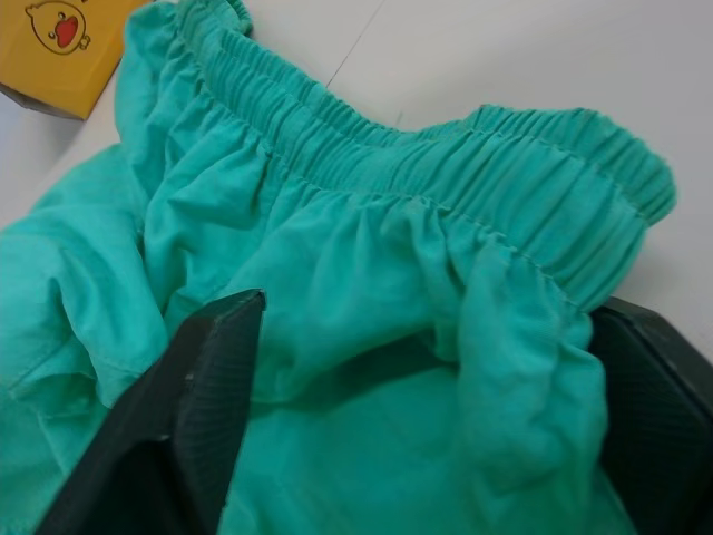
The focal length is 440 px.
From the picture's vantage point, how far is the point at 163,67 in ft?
0.55

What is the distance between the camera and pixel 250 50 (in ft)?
0.47

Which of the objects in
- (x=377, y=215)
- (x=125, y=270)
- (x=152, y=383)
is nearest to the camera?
(x=152, y=383)

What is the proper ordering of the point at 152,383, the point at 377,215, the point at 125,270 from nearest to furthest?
the point at 152,383 < the point at 377,215 < the point at 125,270

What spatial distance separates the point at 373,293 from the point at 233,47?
4.13 inches

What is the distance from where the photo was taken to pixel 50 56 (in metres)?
0.30

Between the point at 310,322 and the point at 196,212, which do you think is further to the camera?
the point at 196,212

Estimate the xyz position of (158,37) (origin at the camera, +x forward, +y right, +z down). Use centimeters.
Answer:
(17.0, -7.8, -9.0)

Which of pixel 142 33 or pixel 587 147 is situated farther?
pixel 142 33

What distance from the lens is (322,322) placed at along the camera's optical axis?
0.308 ft

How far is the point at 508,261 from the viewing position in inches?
2.95

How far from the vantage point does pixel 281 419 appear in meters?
0.11

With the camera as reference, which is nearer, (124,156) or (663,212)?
(663,212)

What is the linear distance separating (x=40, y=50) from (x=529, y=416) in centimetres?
36.9

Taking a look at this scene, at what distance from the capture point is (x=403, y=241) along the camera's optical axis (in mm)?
87

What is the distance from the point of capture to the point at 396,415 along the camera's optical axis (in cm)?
9.6

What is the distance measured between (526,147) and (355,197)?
38 mm

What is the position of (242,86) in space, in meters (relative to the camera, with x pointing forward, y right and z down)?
(0.143, -0.037, -0.059)

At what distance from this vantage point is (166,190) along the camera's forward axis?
144 mm

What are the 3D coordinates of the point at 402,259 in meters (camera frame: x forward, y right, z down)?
(0.087, 0.009, -0.001)

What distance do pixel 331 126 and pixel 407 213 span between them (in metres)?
0.06
